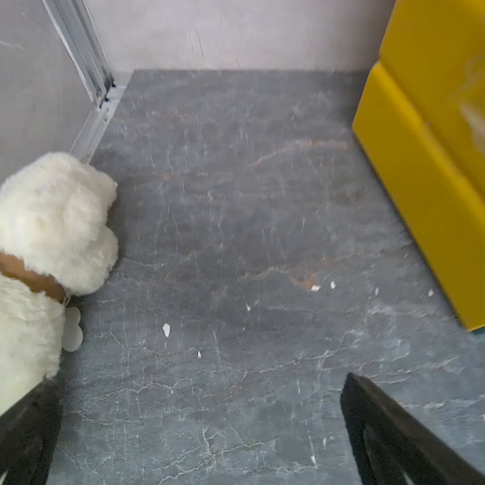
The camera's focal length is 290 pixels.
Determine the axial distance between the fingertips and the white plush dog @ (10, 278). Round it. about 0.10 m
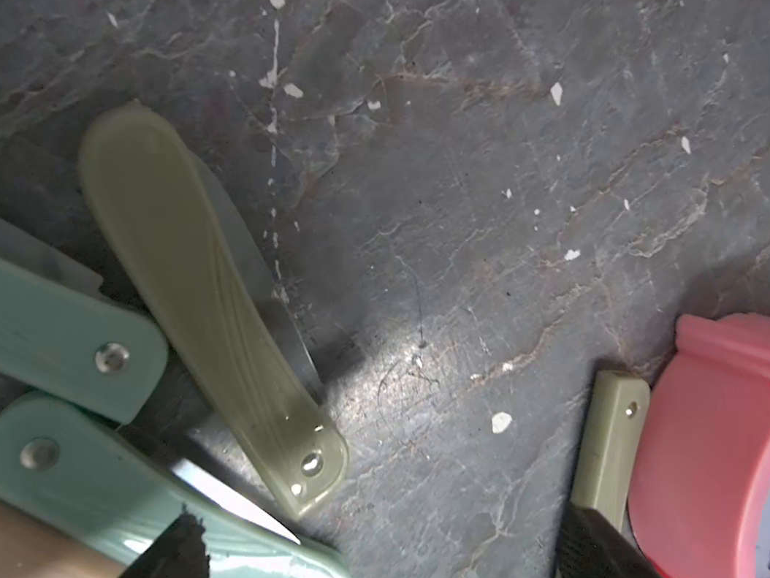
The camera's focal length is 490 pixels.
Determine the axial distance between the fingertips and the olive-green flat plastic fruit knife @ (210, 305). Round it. about 0.03 m
